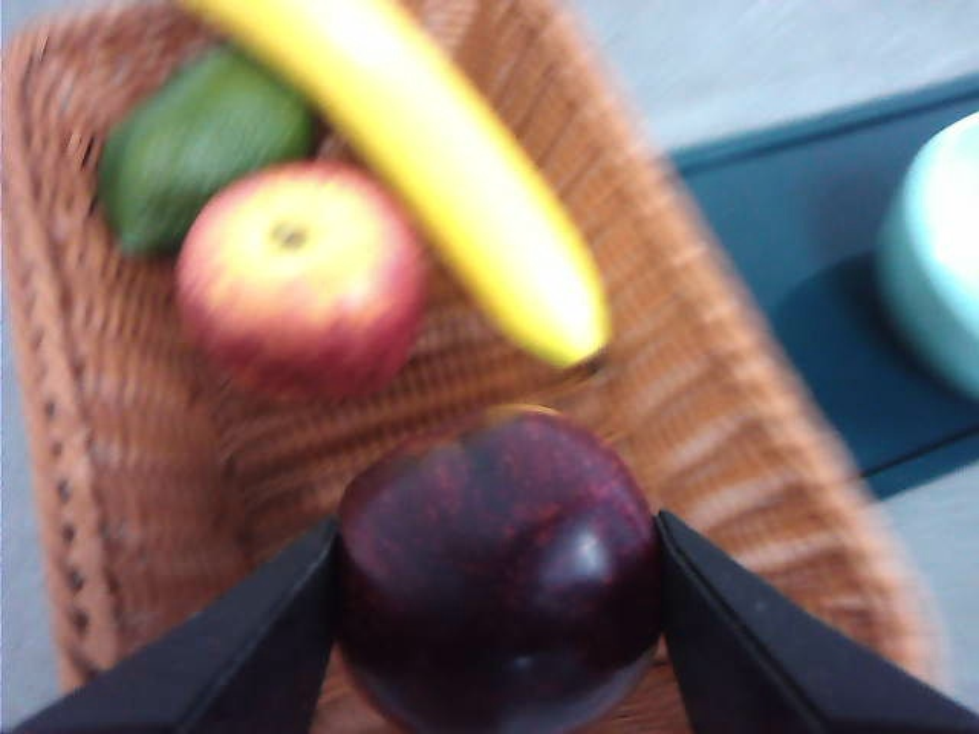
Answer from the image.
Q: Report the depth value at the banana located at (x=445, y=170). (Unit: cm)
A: It's about 22.2 centimeters away.
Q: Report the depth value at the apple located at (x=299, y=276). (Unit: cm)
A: It's about 18.2 centimeters away.
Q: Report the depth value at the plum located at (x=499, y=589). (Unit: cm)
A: It's about 9.3 centimeters away.
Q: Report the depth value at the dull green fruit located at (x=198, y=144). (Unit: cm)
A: It's about 21.4 centimeters away.
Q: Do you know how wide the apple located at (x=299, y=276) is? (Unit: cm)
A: I'd estimate 6.8 centimeters.
